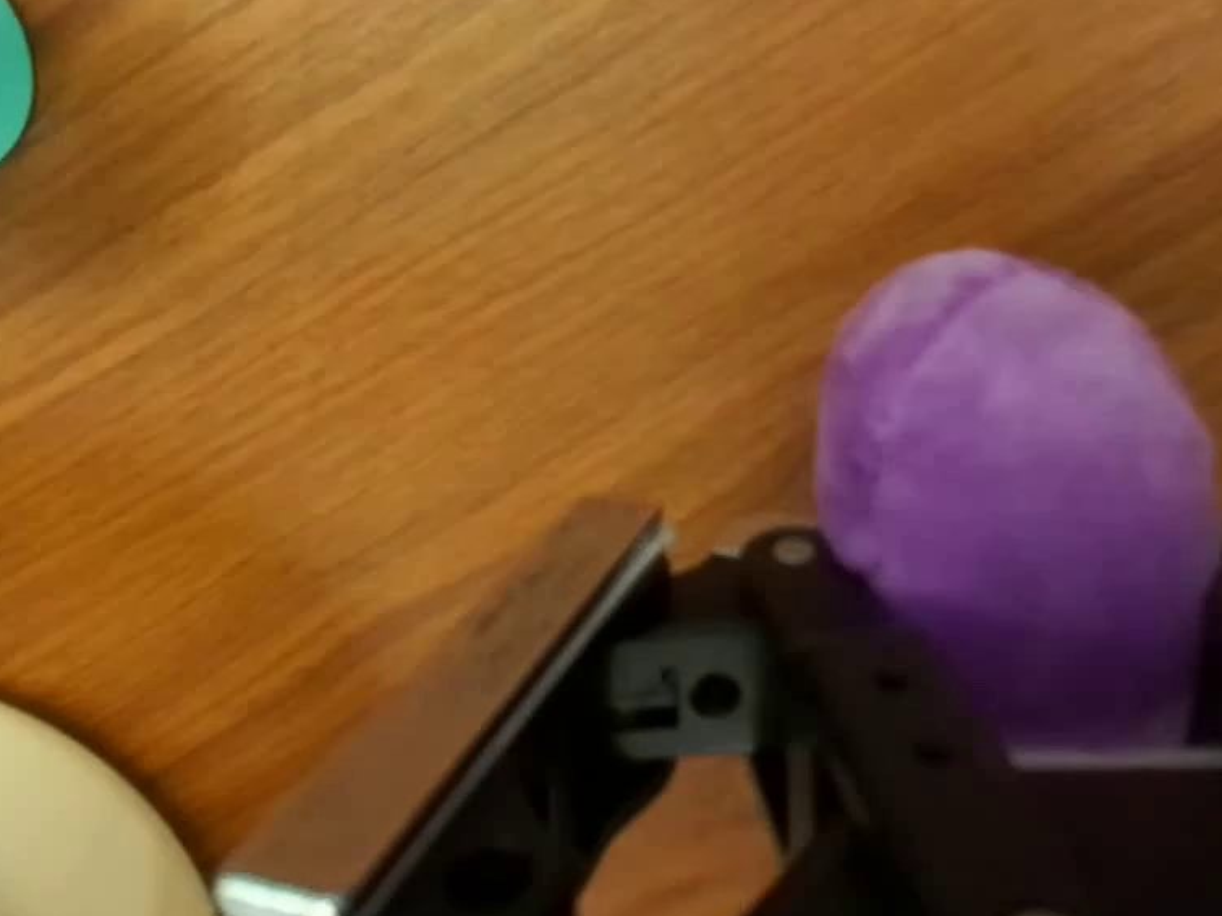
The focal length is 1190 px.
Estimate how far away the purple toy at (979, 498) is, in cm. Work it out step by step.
Actual size ≈ 4.2 cm
Edge pixels: (818, 494), (1216, 505)
Size in pixels = √((1216 - 818)² + (505 - 494)²) = 398 px
Distance = focal length × actual size / size in pixels = 1190 × 4.2 / 398 = 12.6 cm
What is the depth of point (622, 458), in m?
0.194
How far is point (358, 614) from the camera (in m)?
0.206
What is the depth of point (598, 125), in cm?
17.9
